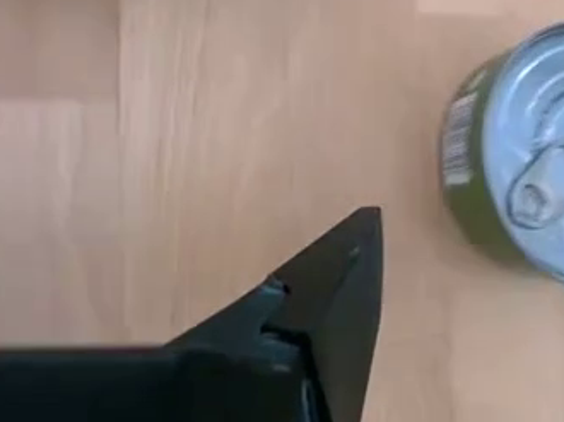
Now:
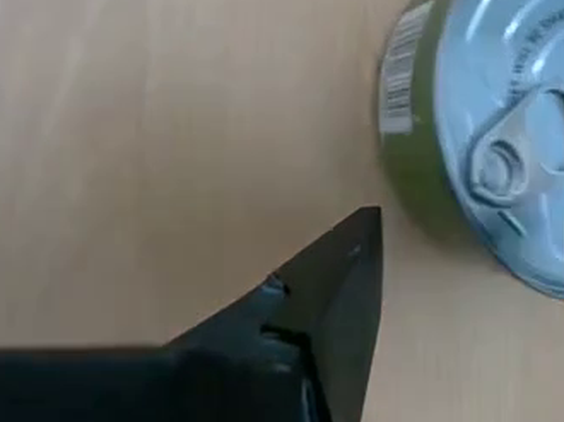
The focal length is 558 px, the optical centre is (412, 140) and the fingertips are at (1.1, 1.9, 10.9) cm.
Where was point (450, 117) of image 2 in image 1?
[494, 170]
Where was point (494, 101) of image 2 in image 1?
[523, 157]
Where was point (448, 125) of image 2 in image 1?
[494, 177]
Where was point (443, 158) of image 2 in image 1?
[492, 198]
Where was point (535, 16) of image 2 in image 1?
[547, 95]
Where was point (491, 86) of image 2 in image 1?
[520, 147]
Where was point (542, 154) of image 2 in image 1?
[560, 190]
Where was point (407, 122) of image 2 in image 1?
[465, 176]
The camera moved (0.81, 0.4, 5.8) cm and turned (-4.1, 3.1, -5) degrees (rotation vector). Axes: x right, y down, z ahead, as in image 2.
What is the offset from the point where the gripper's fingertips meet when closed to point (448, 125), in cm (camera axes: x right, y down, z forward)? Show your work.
Same point in image 1: (494, 177)
Lens distortion: small
With the camera's turn undone = (494, 177) rotated by (4.1, -3.1, 5) degrees = (461, 143)
Shift in y = 143 - 125 = 18 px
Pixels from centre = 143 - 140 = 3 px
Depth = (focal length * move down - pixels from centre * move ahead) / shift = (558 * 0.4 - 3 * 5.8) / 18 = (223.2 - 17.4) / 18 = 205.8 / 18 = 11.4 cm
Right of the camera = (x - centre x) * depth / focal length = (448 - 412) * 11.4 / 558 = 0.7 cm
Down from the camera = (y - centre y) * depth / focal length = (125 - 140) * 11.4 / 558 = -0.3 cm
Offset = (right, down, depth) - fingertips = (0.7, -0.3, 11.4) - (1.1, 1.9, 10.9) = (-0.4, -2.2, 0.5) cm
Between the fingers? no
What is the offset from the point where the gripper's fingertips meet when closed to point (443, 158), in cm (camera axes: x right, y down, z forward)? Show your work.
Same point in image 1: (492, 198)
Lens distortion: small, but the parallax is too slight for a reliable depth
Depth by eye ≈ 11.1 cm
Right of the camera = (x - centre x) * depth / focal length = (443 - 412) * 11.1 / 558 = 0.6 cm
Down from the camera = (y - centre y) * depth / focal length = (158 - 140) * 11.1 / 558 = 0.4 cm
Offset = (right, down, depth) - fingertips = (0.6, 0.4, 11.1) - (1.1, 1.9, 10.9) = (-0.5, -1.5, 0.2) cm
Between the fingers? maybe
